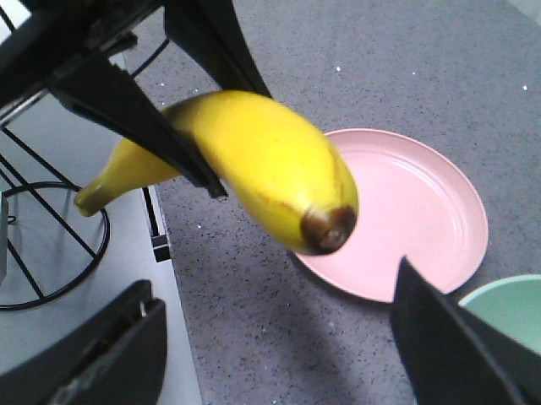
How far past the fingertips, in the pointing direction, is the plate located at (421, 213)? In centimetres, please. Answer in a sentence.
Projected onto the approach axis, the distance from the fingertips to the plate located at (421, 213) comes to 28 cm.
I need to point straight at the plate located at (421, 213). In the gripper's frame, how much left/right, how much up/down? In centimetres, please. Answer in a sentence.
The alignment correction needed for the plate located at (421, 213) in the gripper frame is 14 cm right and 9 cm down.
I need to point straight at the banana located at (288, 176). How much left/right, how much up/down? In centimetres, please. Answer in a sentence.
Pointing the fingers straight at the banana located at (288, 176) calls for a shift of 0 cm right and 3 cm up.
